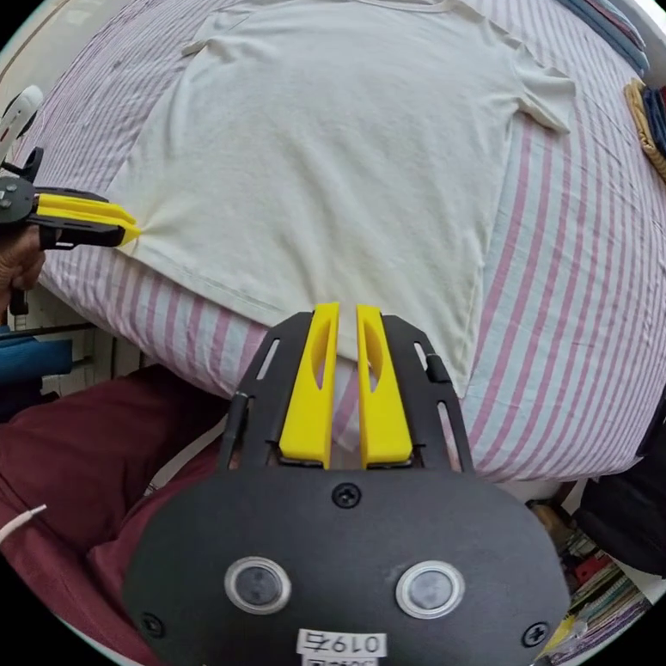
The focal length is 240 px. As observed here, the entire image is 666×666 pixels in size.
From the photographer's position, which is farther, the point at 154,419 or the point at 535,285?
the point at 154,419

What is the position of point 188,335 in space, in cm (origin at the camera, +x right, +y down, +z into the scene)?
(-16.0, 0.6, 24.0)

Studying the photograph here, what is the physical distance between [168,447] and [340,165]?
1.641ft

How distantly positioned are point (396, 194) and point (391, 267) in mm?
74

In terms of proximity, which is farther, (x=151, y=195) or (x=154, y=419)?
(x=154, y=419)

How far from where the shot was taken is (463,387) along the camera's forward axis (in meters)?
0.211

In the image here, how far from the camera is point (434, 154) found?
190mm

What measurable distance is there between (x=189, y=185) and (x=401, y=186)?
24.4 centimetres

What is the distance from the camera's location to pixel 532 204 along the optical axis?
19.1 centimetres

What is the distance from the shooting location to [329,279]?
216mm

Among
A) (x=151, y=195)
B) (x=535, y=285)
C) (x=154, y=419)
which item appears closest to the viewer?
(x=535, y=285)

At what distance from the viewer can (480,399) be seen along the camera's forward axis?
21.7 cm

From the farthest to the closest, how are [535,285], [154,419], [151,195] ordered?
[154,419] > [151,195] > [535,285]

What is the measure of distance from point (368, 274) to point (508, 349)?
0.557ft

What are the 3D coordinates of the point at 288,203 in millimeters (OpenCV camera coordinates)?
(-46, -126, 213)

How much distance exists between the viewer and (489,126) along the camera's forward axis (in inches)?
6.88

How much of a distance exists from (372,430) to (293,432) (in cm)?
2.3

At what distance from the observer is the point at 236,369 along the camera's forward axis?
0.237 metres

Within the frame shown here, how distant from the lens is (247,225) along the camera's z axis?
0.719ft

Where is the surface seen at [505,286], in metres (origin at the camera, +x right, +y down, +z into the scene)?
(0.181, -0.045, 0.208)

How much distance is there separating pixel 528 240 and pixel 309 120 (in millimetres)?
280

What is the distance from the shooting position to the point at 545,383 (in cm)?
20.9

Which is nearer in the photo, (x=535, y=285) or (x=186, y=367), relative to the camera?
(x=535, y=285)
